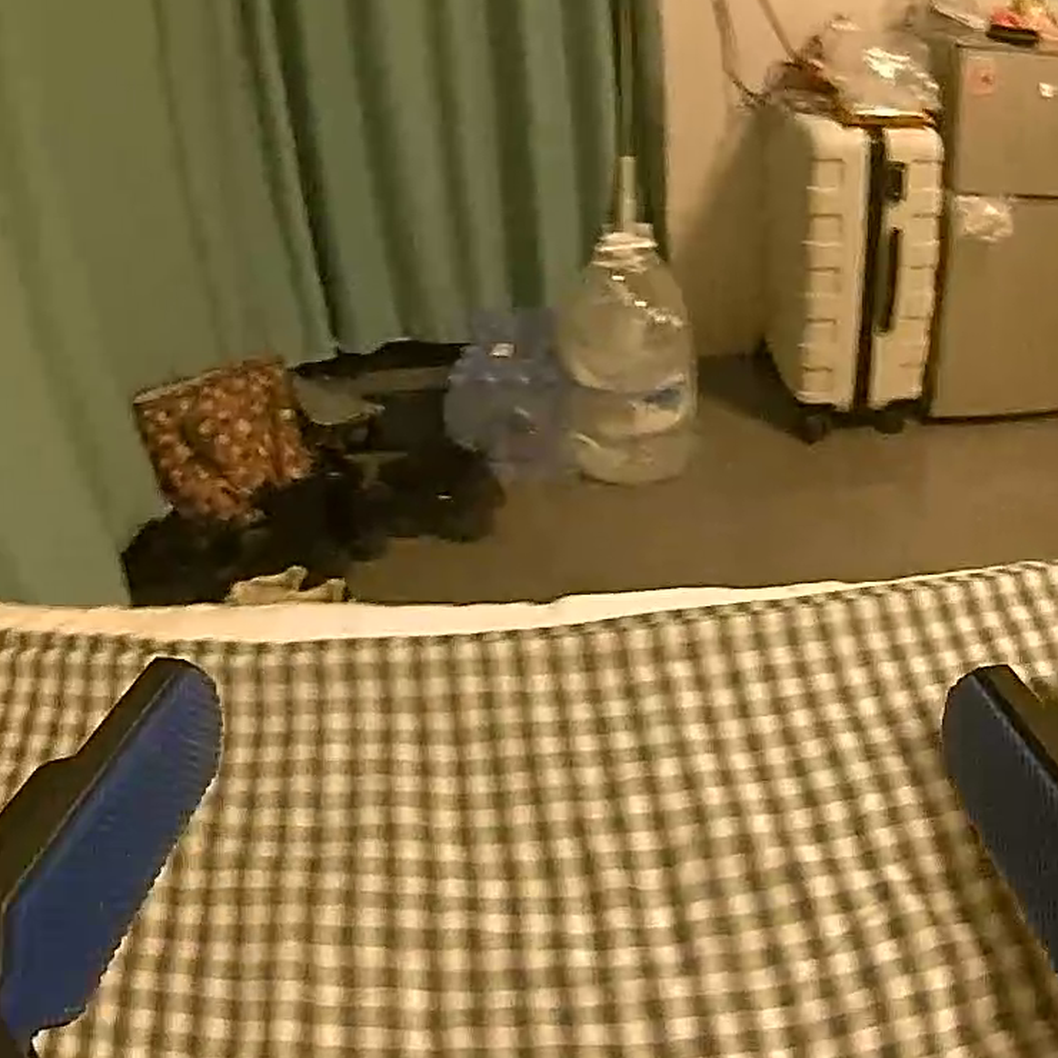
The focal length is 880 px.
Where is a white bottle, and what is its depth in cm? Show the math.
Location: (625, 338)
Opposite edges: (611, 231), (642, 482)
Size in pixels = sqrt((642 - 611)^2 + (482 - 231)^2) = 253 px
Physical size: about 46.5 cm
Depth = focal length * physical size / size in pixels = 880 * 46.5 / 253 = 161.7 cm
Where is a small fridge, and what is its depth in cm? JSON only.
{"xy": [1030, 119], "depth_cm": 143.5}
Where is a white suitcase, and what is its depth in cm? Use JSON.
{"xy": [847, 196], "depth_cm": 150.2}
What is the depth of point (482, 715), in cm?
44.3
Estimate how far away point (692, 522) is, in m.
1.55
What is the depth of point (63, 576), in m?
1.05
